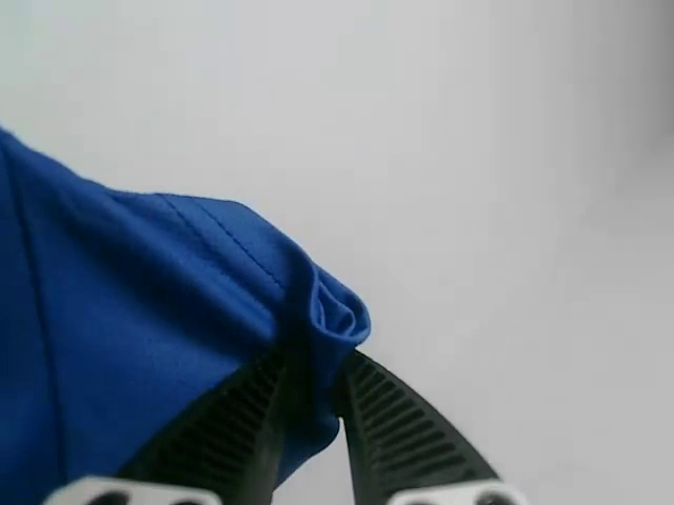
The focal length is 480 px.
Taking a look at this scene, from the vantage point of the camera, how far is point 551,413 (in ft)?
1.947

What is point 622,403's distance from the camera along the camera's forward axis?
1.869ft

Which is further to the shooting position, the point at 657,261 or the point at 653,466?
the point at 657,261

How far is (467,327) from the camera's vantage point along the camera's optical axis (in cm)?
64.3

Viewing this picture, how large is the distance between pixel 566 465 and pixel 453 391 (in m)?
0.153

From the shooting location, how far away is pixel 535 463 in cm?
56.3

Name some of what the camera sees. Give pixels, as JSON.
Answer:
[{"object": "blue shirt", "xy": [137, 305]}]

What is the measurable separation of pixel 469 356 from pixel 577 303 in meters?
0.168

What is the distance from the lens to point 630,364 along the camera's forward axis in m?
0.594

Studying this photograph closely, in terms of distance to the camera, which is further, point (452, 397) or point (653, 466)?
point (452, 397)

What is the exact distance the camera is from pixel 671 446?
0.519 metres

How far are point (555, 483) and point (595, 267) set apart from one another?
12.18 inches

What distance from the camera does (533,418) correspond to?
596 millimetres

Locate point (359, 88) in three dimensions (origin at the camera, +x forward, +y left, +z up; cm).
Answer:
(43.3, -2.4, 14.5)

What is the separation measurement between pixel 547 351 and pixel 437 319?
0.167m

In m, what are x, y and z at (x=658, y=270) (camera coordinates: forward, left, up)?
(0.654, -0.444, -0.030)

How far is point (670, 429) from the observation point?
53.0cm
